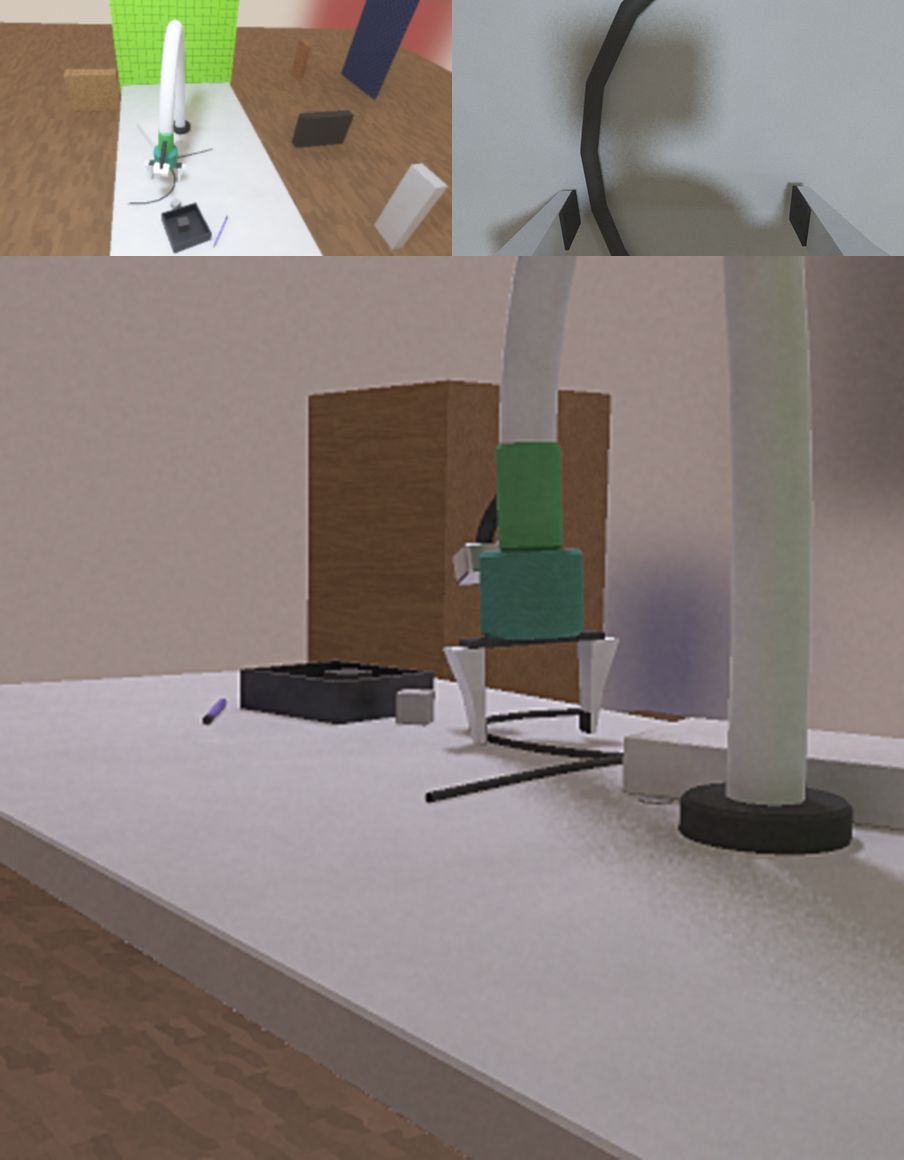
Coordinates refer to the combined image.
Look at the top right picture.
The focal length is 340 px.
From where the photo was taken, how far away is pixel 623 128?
122mm

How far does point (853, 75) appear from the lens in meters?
0.118

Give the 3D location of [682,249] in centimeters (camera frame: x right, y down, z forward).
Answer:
(0.2, 5.2, 14.4)

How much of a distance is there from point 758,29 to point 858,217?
0.090 m

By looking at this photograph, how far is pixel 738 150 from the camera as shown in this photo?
0.128 m

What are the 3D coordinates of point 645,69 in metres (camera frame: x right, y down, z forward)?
(-0.011, -0.020, 0.115)

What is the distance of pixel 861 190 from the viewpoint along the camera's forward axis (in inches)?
5.38

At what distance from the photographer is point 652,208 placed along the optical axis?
13.6cm

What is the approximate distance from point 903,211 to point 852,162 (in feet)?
0.118

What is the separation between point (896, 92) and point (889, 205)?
0.050 meters

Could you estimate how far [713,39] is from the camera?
11.2 cm

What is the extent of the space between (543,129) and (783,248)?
110 mm

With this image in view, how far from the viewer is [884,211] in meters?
0.141

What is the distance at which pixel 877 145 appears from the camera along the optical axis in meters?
0.129

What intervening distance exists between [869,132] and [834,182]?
0.077ft

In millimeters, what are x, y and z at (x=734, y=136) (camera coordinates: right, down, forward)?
(21, 3, 125)

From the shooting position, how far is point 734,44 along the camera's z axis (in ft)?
0.369
